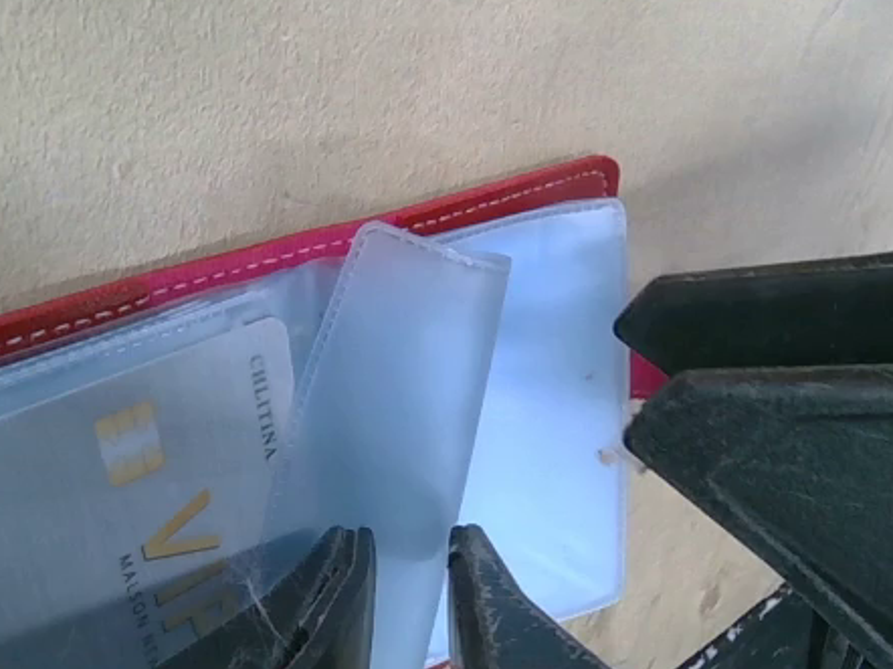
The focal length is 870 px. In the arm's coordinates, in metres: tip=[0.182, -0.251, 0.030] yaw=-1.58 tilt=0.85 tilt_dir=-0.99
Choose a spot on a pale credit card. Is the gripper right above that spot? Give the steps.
Pale credit card: pixel (91, 500)
Where the gripper would land: (329, 497)
Offset right in the image ≈ -0.046 m
Offset up in the image ≈ 0.022 m
Image right, in the arm's axes = (cos(yaw), sin(yaw)) = (cos(-1.58), sin(-1.58)) = (-0.009, -1.000)
Image up, in the arm's axes = (-sin(yaw), cos(yaw)) = (1.000, -0.009)
Move = offset right × image right + offset up × image up = -0.046 × (-0.009, -1.000) + 0.022 × (1.000, -0.009) = (0.022, 0.046) m
New position = tip + move = (0.182, -0.251) + (0.022, 0.046) = (0.204, -0.205) m
Length of the move = √(0.022² + 0.046²) = 0.051 m
Lined up (within 0.02 m)? 0.051 ≥ 0.02, so no
